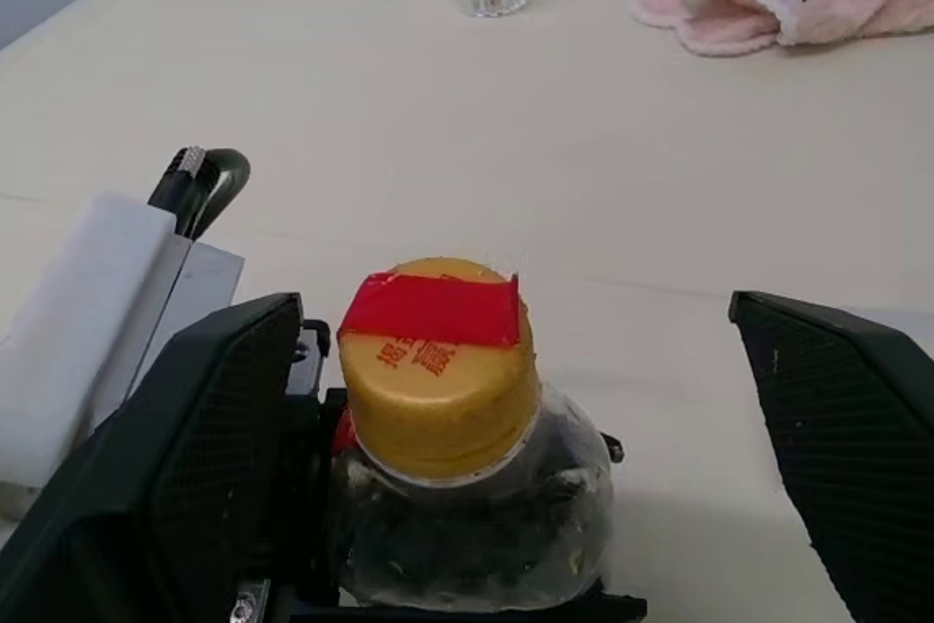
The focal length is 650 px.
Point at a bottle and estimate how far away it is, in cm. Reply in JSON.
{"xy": [471, 488], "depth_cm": 10.7}
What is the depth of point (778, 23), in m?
0.45
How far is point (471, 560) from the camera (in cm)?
11.1
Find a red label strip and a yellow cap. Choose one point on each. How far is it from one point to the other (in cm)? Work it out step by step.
Red label strip: at (396, 305), depth: about 10.5 cm
Yellow cap: at (439, 408), depth: about 9.2 cm
Gap across the image: about 1.5 cm
Depth gap = 10.5 - 9.2 = 1.3 cm
Straight-line distance = sqrt(gap across the image^2 + depth gap^2) = sqrt(1.5^2 + 1.3^2) = 2.0 cm
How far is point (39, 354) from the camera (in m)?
0.09
